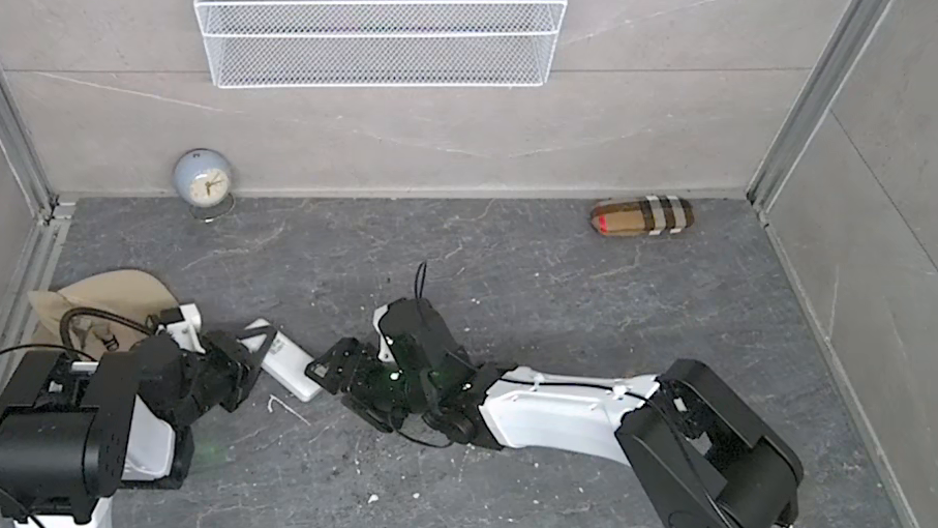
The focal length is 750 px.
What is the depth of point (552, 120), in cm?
115.8
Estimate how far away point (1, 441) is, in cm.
54.6
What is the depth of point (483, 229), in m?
1.194
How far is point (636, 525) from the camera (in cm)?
89.1
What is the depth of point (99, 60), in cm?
106.6
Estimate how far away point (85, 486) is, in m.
0.545
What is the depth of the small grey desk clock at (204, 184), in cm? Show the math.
Opposite edges: (191, 146), (216, 221)
Real size ~ 12.5 cm
Apparent size = sqrt((216 - 191)**2 + (221 - 146)**2) = 79 px
Distance = focal length * real size / apparent size = 750 * 12.5 / 79 = 118.7 cm
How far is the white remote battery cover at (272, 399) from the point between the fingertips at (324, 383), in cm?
9.6
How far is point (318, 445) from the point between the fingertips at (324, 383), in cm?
8.3
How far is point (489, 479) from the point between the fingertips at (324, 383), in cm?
23.5
